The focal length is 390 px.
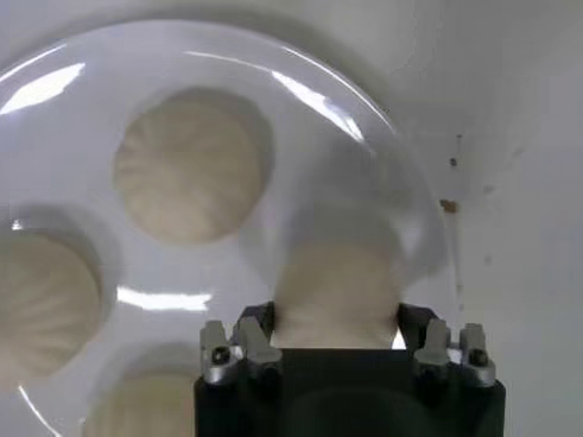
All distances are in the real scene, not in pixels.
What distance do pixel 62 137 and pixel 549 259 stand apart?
32.4cm

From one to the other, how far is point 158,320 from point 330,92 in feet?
0.574

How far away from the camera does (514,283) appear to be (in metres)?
0.263

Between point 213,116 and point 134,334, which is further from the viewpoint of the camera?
point 134,334

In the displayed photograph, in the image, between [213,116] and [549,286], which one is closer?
[213,116]

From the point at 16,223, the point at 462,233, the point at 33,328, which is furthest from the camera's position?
the point at 462,233

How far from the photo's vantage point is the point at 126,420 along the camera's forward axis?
0.724 ft

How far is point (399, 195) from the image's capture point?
0.774 ft

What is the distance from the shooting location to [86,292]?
0.225 m

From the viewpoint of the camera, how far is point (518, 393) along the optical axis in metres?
0.268

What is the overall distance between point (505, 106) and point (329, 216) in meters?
0.144

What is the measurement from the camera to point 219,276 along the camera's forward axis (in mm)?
248

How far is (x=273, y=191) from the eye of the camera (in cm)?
24.4

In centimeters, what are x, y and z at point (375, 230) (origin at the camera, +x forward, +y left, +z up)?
(24.5, -5.4, -0.8)

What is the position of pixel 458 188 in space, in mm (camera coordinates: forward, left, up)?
(257, -114, 21)

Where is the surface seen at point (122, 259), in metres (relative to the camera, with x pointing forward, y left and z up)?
(0.243, 0.102, -0.025)

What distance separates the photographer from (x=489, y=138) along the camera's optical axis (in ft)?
0.842

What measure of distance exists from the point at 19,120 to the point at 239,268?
146 mm

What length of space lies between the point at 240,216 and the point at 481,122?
0.173 metres

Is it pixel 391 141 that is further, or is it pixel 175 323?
pixel 175 323

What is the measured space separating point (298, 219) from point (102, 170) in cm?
12.0

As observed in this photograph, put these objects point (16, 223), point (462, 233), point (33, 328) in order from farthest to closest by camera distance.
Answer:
point (462, 233) > point (16, 223) > point (33, 328)

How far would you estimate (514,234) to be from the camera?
0.261 metres
